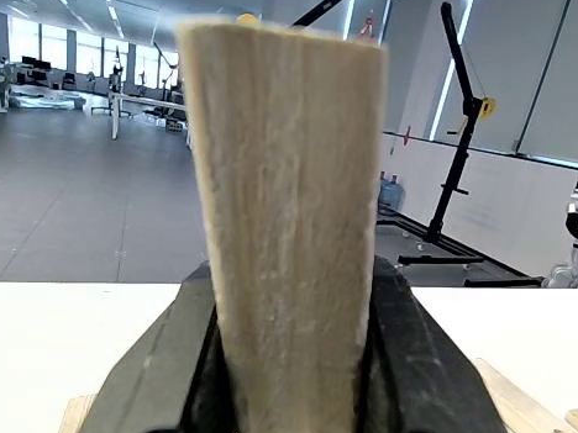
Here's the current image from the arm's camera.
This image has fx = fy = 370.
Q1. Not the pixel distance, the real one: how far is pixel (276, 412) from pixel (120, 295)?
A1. approximately 36.7 cm

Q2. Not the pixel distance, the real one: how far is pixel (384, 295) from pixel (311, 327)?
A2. approximately 1.7 cm

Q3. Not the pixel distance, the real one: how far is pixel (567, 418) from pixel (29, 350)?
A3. approximately 43.2 cm

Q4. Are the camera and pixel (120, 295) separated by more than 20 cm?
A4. yes

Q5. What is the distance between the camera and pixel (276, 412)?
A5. approximately 6.5 cm

